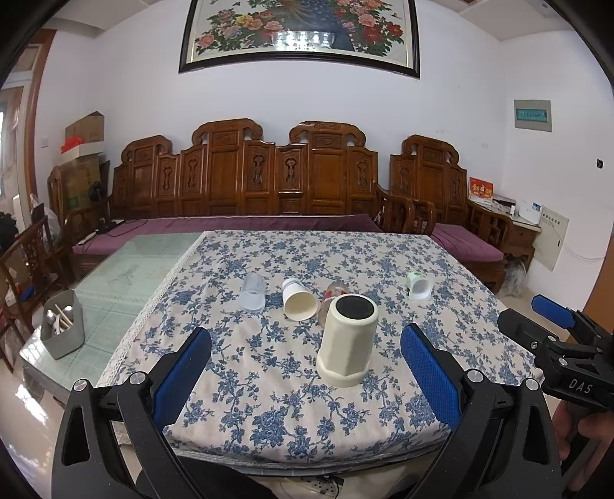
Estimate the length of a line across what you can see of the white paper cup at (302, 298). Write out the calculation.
Physical size ≈ 6.6 cm
Edge pixels: (283, 300), (316, 297)
Size in the image = √((316 - 283)² + (300 - 297)²) = 33 px
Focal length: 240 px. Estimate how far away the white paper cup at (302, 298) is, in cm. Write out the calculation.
Depth = focal length × physical size / size in the image = 240 × 6.6 / 33 = 48.0 cm
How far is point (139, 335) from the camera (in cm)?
38.6
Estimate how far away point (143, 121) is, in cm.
129.5
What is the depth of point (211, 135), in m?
1.38
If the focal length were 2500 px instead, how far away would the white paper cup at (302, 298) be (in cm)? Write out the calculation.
Depth = focal length × physical size / size in the image = 2500 × 6.6 / 33 = 500.0 cm
